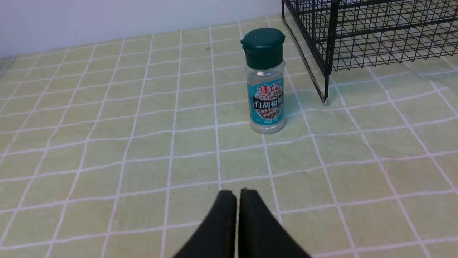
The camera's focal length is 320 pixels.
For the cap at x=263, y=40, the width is 0.03 m.
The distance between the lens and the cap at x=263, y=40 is 0.28 m.
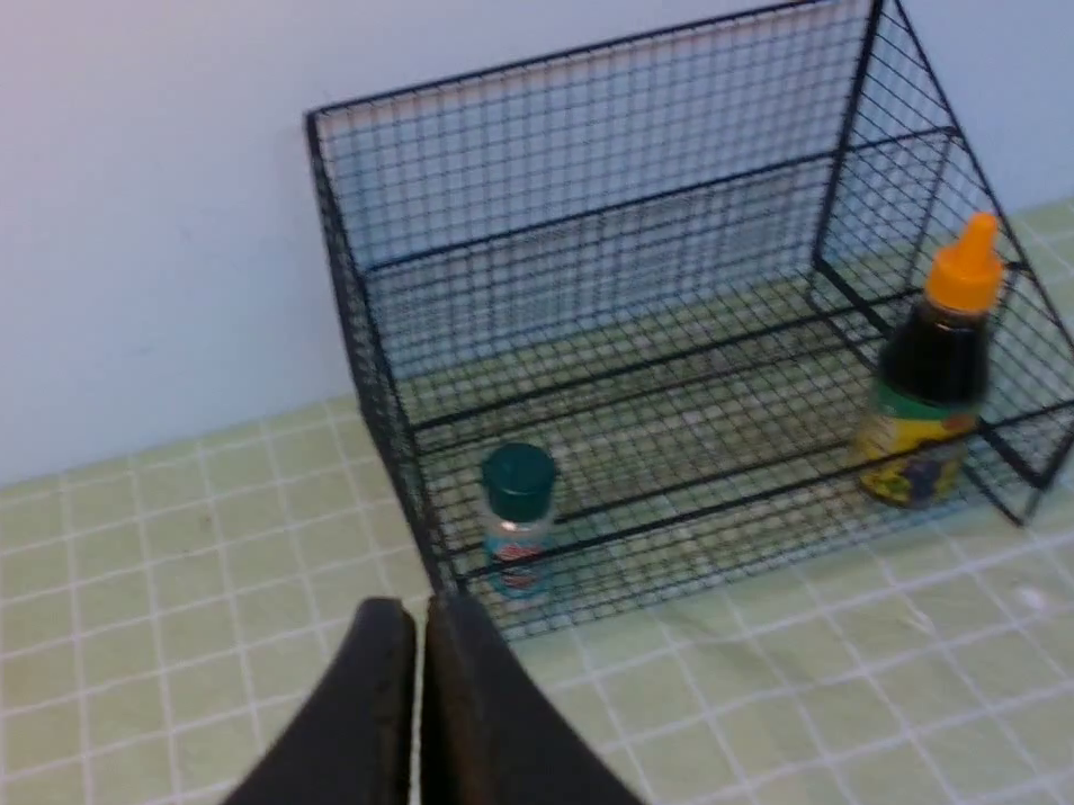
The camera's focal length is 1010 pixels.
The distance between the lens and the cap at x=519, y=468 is 0.51 m.
